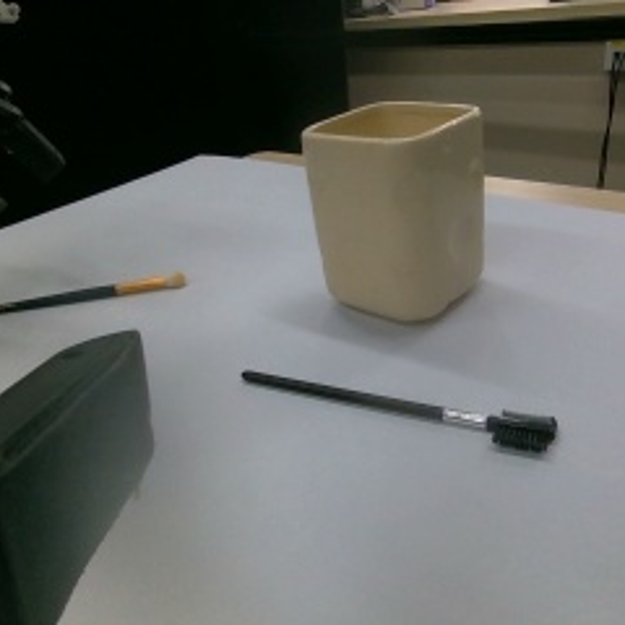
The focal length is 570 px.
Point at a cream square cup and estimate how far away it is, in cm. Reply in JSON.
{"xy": [394, 154], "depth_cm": 27.6}
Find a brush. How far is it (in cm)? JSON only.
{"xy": [519, 430], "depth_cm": 24.5}
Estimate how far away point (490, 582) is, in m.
0.191
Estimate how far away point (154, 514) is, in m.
0.232
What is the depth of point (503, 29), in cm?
111.8
